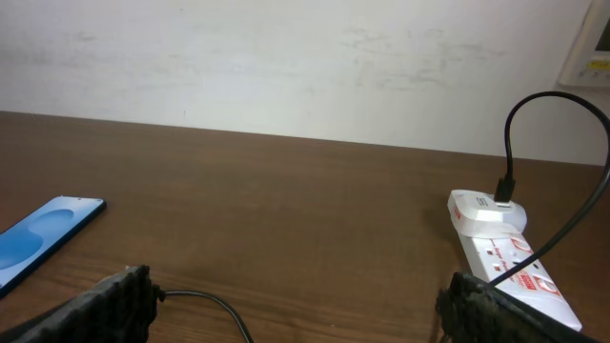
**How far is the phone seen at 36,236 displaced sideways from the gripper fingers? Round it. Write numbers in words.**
thirty centimetres to the left

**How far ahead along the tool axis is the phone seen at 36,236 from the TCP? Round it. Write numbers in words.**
twenty-one centimetres

